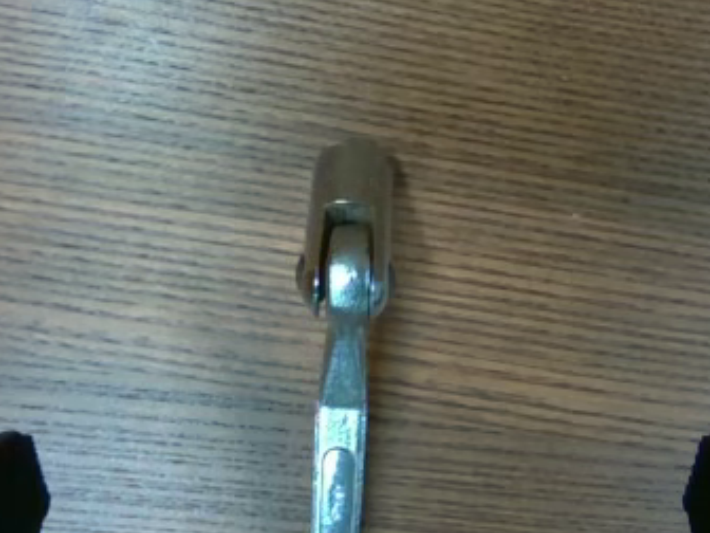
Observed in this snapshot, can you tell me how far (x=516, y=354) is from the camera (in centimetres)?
15.4

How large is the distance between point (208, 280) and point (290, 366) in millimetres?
27

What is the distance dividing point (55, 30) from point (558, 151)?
4.21 inches

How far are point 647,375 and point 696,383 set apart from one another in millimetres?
12

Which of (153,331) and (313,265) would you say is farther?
(153,331)

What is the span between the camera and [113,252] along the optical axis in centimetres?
14.9

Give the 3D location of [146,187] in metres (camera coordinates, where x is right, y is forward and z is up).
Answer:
(-0.044, 0.146, 0.017)

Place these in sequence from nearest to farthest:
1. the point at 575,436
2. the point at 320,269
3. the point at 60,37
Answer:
the point at 320,269
the point at 60,37
the point at 575,436

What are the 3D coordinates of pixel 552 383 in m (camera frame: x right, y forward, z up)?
(0.045, 0.156, -0.026)

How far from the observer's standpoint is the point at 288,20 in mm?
137

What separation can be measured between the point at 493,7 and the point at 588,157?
3.7cm

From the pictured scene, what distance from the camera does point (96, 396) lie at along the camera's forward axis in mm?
157

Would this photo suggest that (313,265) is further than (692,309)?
No

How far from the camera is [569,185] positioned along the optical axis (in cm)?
14.5

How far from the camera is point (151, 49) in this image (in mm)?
139

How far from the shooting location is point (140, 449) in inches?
6.31

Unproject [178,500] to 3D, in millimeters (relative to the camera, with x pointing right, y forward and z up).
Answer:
(-41, 163, -54)

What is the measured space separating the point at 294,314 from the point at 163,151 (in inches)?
1.76

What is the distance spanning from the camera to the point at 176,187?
14.6 cm

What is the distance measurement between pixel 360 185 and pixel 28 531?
76mm

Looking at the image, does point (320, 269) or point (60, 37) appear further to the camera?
point (60, 37)

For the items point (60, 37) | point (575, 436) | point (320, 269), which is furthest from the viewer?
point (575, 436)

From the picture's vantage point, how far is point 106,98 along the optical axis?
0.14 meters
